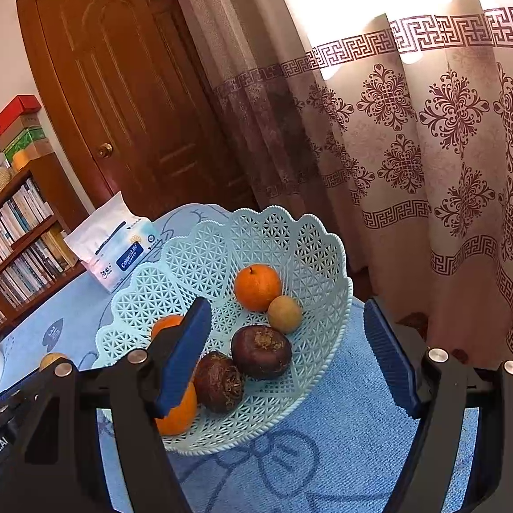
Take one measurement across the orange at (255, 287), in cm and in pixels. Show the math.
True size ≈ 4.0 cm
Opposite edges: (241, 303), (273, 268)
Size in pixels = √((273 − 241)² + (303 − 268)²) = 47 px
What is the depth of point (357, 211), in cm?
70.0
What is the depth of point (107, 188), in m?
1.133
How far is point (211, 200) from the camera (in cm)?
132.8
